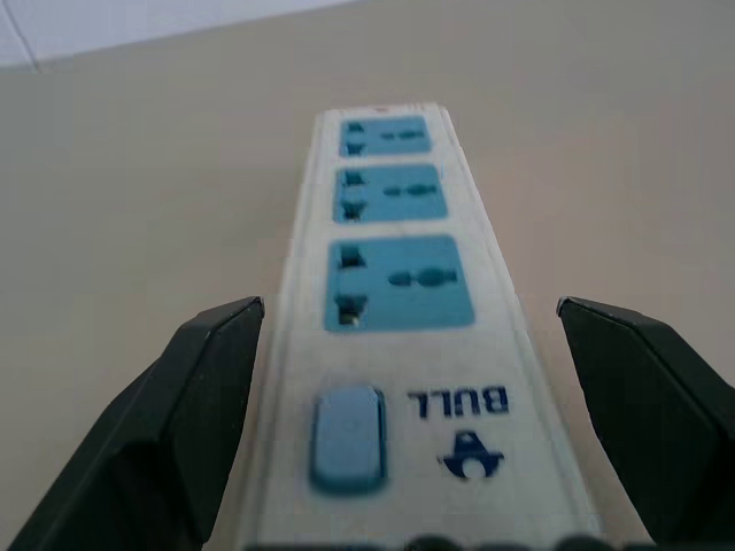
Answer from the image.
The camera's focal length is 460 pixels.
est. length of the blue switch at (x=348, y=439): 18 mm
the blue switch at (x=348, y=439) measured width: 12 mm
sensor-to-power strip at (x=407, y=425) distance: 78 mm
